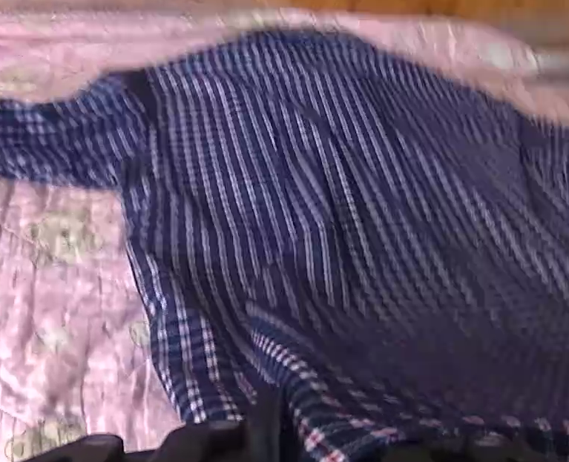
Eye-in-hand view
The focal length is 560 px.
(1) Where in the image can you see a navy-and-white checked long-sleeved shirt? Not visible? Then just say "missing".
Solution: [362, 216]
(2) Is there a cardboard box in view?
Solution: no
